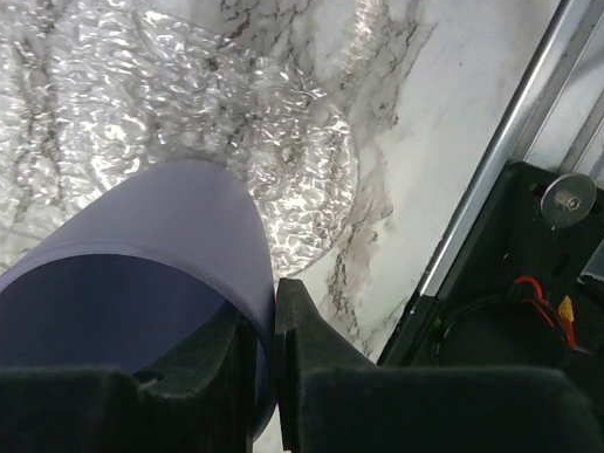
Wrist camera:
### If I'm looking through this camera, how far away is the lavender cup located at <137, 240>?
about 0.101 m

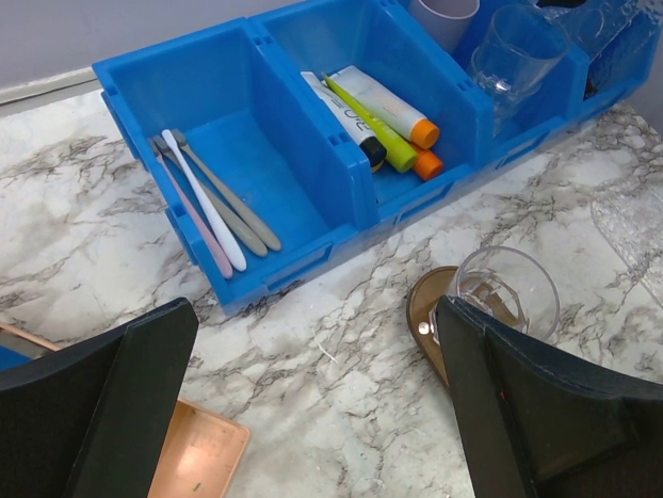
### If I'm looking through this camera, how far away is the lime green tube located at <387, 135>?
about 0.461 m

